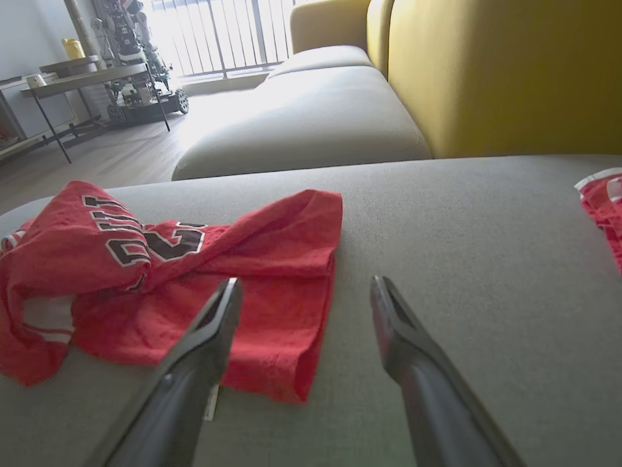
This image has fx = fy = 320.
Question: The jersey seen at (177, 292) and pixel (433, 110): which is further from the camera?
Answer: pixel (433, 110)

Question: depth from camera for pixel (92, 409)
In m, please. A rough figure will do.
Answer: 0.20 m

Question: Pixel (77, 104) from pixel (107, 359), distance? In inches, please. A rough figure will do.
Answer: 124 in

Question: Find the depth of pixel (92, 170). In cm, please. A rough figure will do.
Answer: 179 cm

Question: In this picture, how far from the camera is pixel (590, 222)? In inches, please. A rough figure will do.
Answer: 11 in

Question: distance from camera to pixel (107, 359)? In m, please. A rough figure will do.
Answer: 0.22 m

